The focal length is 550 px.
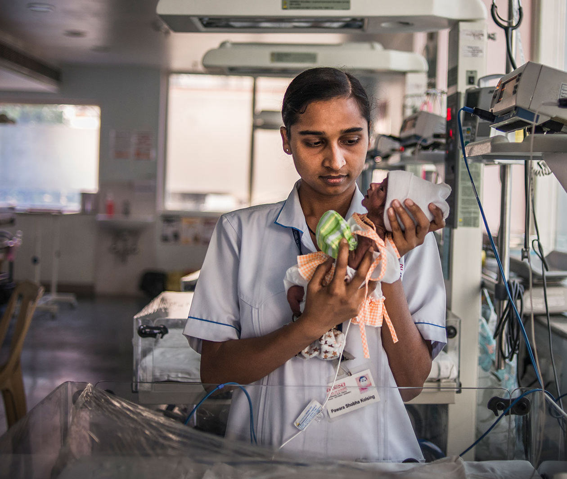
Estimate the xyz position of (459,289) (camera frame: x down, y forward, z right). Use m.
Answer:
(0.19, 2.13, 0.68)

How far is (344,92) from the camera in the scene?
1121 mm

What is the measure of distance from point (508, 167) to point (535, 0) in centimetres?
188

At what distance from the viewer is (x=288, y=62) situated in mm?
3021

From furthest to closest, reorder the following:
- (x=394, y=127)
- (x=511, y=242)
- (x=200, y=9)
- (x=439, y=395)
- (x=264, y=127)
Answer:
(x=394, y=127)
(x=264, y=127)
(x=511, y=242)
(x=200, y=9)
(x=439, y=395)

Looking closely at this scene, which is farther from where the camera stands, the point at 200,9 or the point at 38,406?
the point at 200,9

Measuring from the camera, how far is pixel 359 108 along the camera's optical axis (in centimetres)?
114

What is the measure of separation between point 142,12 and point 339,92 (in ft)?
14.6

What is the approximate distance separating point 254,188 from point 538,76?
259 inches

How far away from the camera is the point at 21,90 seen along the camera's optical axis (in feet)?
24.3

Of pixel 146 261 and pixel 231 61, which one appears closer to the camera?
pixel 231 61

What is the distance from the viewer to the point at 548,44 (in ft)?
10.9

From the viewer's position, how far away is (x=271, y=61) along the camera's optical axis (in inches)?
119

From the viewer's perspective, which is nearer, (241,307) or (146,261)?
(241,307)

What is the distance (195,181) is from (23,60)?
8.19ft

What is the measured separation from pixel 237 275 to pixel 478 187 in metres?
1.29

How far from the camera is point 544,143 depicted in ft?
3.24

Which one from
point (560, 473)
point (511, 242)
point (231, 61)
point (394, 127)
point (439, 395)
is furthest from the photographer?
point (394, 127)

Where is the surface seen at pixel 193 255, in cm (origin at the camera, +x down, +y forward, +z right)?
(21, 741, -121)

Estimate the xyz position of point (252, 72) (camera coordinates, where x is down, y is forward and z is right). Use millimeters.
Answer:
(-967, 3201, -181)

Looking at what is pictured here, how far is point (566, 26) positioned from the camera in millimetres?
3268

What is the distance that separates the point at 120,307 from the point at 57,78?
318 centimetres

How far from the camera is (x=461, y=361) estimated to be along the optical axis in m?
2.09
